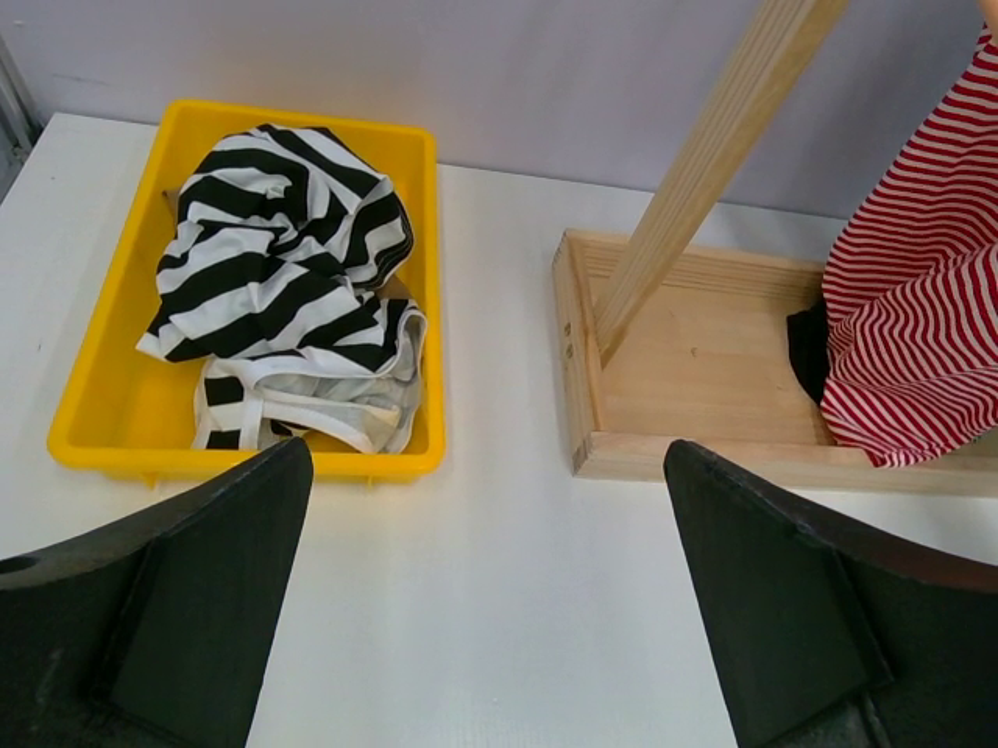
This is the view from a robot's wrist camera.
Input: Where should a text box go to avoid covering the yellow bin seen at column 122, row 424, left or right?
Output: right
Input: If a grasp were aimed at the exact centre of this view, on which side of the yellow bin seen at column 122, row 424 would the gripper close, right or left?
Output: right
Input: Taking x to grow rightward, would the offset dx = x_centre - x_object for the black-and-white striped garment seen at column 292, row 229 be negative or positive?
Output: positive
